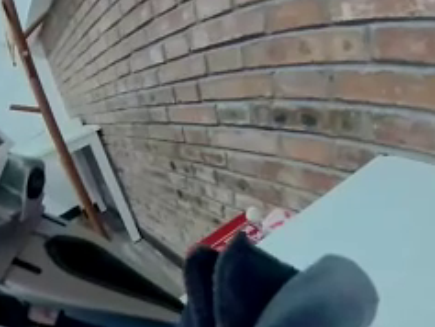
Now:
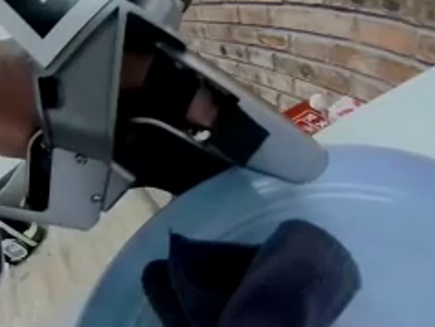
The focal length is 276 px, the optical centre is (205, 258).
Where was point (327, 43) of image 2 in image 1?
[258, 159]
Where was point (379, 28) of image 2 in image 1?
[300, 143]
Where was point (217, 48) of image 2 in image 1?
[168, 164]
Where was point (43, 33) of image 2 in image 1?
out of view
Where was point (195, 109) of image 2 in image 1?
[35, 314]
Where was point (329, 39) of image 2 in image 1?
[259, 156]
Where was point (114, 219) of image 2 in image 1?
hidden
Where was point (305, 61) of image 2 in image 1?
[241, 176]
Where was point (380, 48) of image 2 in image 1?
[304, 161]
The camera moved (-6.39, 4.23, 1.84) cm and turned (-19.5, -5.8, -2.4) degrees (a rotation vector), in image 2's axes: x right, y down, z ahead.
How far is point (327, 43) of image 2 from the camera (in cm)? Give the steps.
Match in image 1: (258, 159)
Lens distortion: too large to triangulate
Estimated depth ≈ 45.9 cm
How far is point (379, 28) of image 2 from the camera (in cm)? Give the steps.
Match in image 1: (300, 143)
Lens distortion: too large to triangulate
Estimated depth ≈ 34.8 cm
